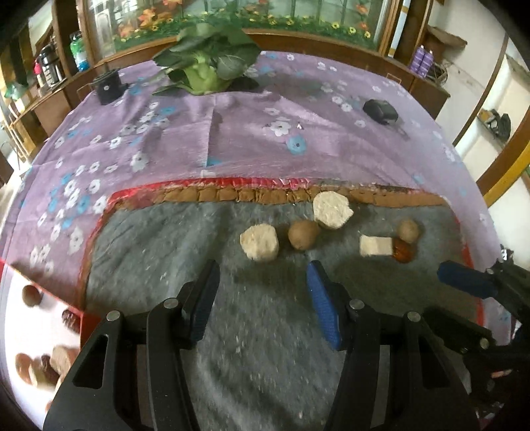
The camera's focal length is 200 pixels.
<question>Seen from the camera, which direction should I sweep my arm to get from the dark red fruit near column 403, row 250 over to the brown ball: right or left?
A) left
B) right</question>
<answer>A</answer>
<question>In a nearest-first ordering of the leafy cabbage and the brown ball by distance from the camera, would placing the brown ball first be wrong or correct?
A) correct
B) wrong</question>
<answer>A</answer>
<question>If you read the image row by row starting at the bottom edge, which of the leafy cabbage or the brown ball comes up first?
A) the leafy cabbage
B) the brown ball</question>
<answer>B</answer>
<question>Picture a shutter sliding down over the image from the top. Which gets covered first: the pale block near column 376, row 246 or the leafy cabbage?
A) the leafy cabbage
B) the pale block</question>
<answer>A</answer>
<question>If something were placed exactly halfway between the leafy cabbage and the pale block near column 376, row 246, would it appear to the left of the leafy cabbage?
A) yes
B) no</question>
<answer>B</answer>
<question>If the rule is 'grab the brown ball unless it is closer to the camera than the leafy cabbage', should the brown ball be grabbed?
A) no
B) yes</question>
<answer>A</answer>
